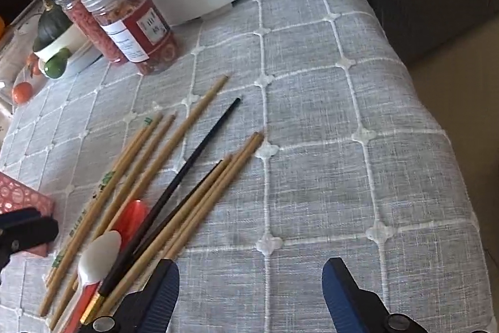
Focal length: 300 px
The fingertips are 5.7 cm off the tabletop.
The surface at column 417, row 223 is 0.0 cm above the tabletop.
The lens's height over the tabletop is 18.4 cm.
